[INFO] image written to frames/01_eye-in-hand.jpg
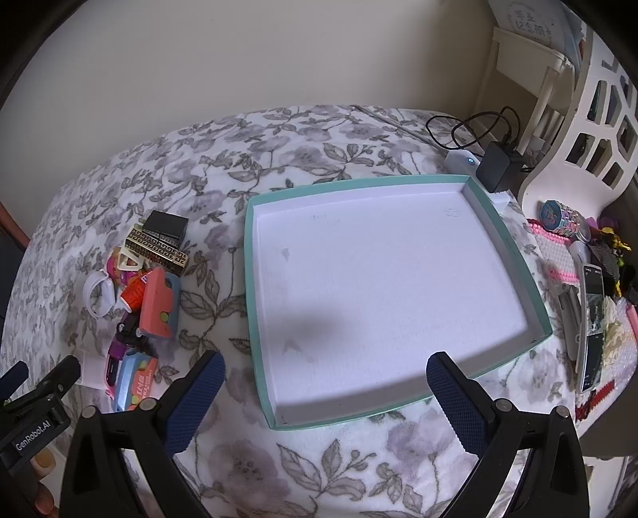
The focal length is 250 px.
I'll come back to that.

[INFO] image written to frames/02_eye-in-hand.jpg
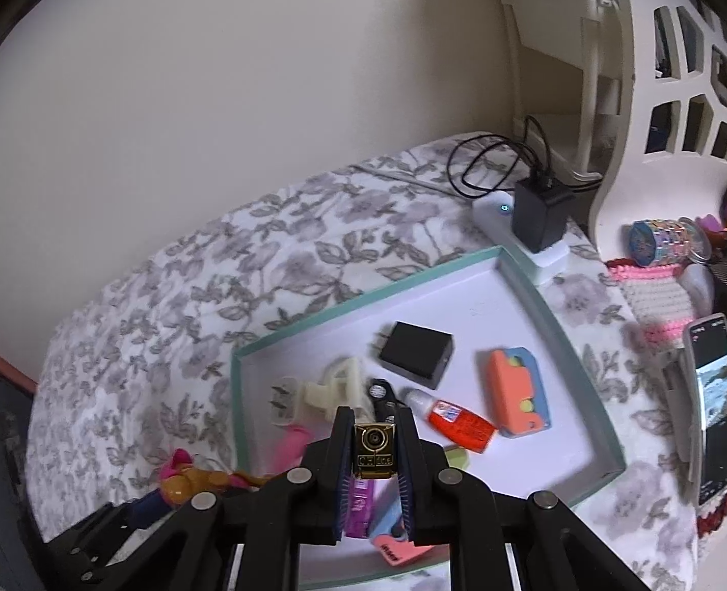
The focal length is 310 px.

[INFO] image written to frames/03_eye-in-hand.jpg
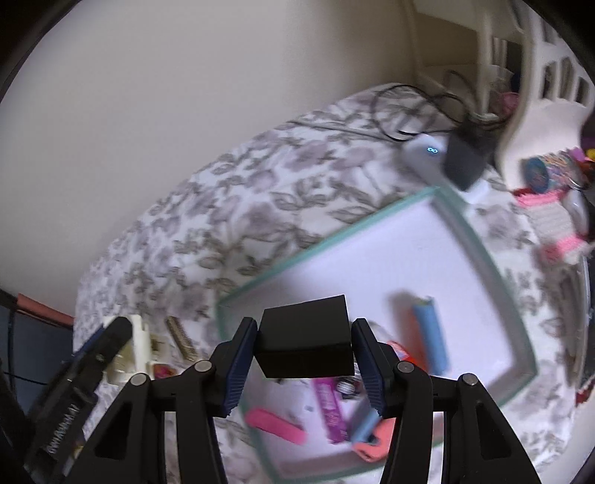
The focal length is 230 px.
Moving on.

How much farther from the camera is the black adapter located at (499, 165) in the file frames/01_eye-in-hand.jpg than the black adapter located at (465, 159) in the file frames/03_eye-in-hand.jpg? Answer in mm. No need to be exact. 62
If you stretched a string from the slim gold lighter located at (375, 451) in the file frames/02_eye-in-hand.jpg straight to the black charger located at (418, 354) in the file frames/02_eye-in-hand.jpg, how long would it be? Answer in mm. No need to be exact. 146
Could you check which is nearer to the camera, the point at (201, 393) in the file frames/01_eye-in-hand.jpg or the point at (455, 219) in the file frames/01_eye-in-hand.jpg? point at (201, 393) in the file frames/01_eye-in-hand.jpg
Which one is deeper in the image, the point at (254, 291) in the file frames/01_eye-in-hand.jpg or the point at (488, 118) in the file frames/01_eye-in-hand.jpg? point at (488, 118) in the file frames/01_eye-in-hand.jpg
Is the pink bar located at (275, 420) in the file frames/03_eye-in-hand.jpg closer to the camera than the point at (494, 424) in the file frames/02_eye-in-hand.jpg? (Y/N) Y
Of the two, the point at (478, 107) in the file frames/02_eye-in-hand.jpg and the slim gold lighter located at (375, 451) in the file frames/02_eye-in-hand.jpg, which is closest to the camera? slim gold lighter located at (375, 451) in the file frames/02_eye-in-hand.jpg
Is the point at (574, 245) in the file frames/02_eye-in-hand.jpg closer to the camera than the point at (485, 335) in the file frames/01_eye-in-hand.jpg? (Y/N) N
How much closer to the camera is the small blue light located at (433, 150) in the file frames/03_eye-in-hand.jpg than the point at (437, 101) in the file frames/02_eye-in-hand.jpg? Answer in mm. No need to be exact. 232
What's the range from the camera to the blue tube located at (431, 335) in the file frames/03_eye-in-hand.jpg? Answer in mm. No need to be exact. 154
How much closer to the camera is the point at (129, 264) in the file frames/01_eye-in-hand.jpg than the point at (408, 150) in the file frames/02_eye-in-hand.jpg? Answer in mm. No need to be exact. 249
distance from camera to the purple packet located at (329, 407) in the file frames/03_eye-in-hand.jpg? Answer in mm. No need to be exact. 188
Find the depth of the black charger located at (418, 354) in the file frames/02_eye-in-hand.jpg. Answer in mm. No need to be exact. 239
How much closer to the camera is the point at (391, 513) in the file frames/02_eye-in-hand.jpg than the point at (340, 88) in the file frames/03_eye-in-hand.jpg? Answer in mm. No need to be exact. 182
